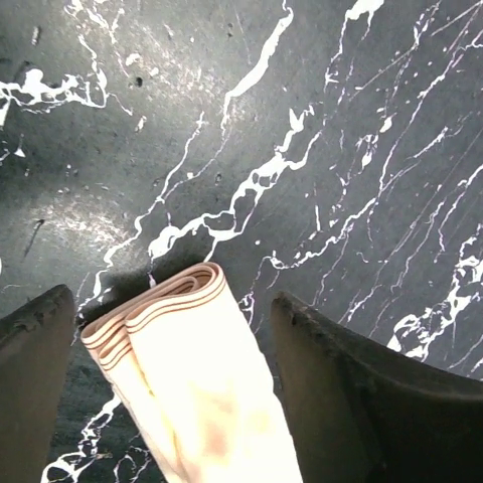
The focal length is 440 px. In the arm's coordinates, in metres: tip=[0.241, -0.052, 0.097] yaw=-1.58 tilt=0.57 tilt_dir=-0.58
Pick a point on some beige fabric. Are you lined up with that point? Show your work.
Beige fabric: at (171, 346)
Where the gripper would land: (117, 219)
Offset right in the image ≈ 0.020 m
Offset up in the image ≈ -0.065 m
Image right, in the arm's axes = (cos(yaw), sin(yaw)) = (cos(-1.58), sin(-1.58)) = (-0.009, -1.000)
Image up, in the arm's axes = (-sin(yaw), cos(yaw)) = (1.000, -0.009)
Move = offset right × image right + offset up × image up = 0.020 × (-0.009, -1.000) + (-0.065) × (1.000, -0.009) = (-0.065, -0.019) m
New position = tip + move = (0.241, -0.052) + (-0.065, -0.019) = (0.176, -0.071) m
Length of the move = √((-0.065)² + (-0.019)²) = 0.068 m
Lined up (within 0.02 m)? 0.068 ≥ 0.02, so no
